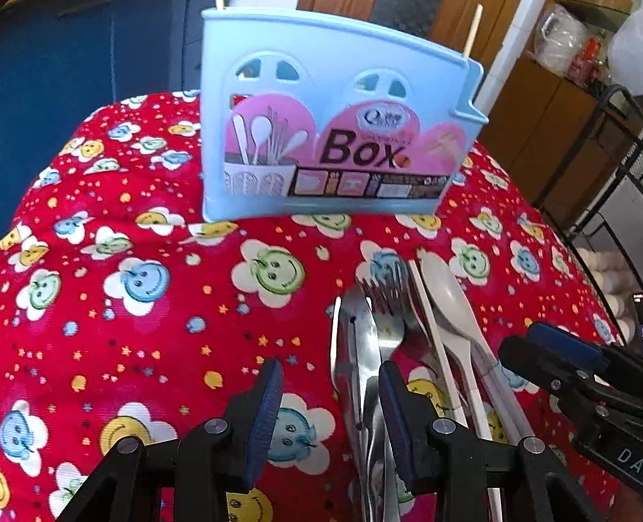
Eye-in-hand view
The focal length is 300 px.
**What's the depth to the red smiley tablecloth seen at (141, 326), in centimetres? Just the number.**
13.5

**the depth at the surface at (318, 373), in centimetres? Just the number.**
14.3

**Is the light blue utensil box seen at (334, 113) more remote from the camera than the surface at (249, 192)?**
No.

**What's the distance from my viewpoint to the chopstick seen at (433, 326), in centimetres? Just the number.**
14.9

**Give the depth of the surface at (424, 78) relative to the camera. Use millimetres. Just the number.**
142

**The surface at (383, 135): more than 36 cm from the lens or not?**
No.

